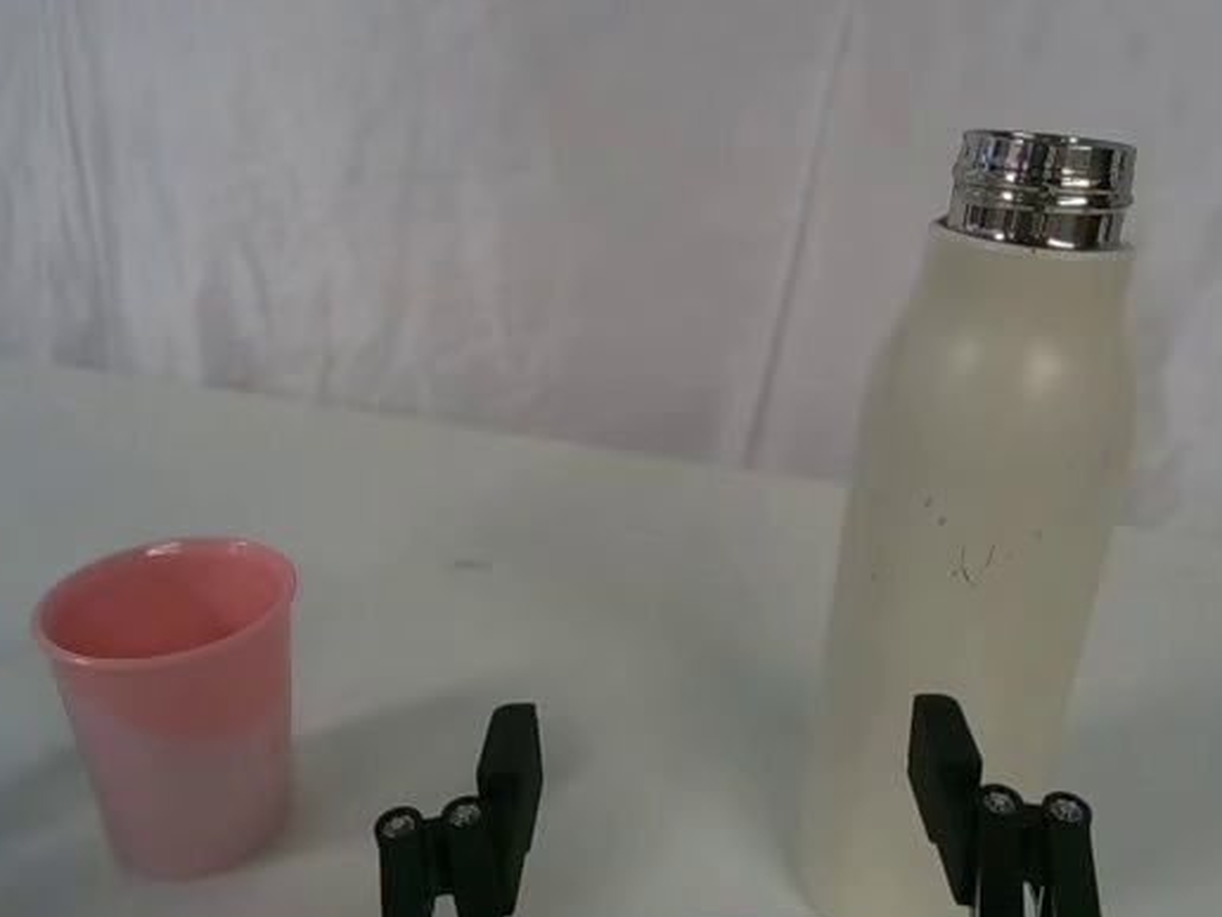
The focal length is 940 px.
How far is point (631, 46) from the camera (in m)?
0.573
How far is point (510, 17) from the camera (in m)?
0.585
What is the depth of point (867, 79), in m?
0.549
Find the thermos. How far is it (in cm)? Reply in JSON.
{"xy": [981, 555], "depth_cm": 21.8}
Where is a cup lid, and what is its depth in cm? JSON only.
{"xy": [169, 697], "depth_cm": 24.7}
